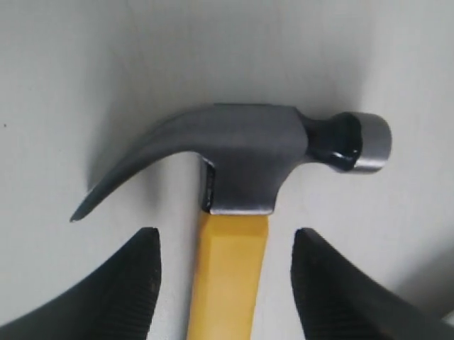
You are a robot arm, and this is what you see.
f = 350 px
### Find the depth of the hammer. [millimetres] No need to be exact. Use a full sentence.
The depth at the hammer is 110 millimeters.

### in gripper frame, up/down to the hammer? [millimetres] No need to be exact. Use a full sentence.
In the gripper's own frame, the hammer's up/down displacement from the approach line is 37 millimeters up.

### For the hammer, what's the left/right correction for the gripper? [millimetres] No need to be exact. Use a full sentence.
To be in line with the hammer, the fingertips should slide 8 millimeters to the right.

